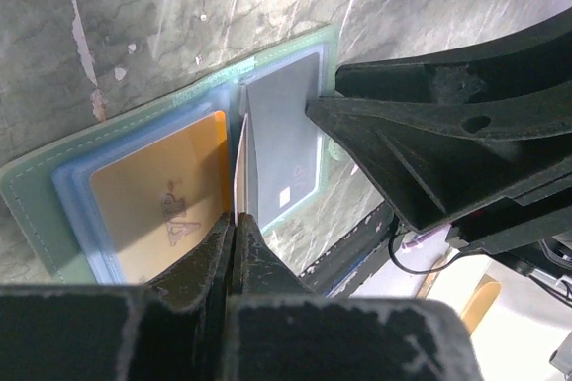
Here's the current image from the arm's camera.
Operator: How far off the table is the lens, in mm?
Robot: Approximately 113 mm
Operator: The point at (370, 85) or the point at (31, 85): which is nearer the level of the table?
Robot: The point at (31, 85)
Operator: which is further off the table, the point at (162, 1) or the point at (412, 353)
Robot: The point at (412, 353)
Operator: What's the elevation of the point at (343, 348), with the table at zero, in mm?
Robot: Approximately 105 mm
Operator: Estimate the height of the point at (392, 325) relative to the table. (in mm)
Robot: Approximately 107 mm
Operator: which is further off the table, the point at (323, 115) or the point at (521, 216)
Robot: The point at (521, 216)
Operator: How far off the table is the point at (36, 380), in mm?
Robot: Approximately 89 mm
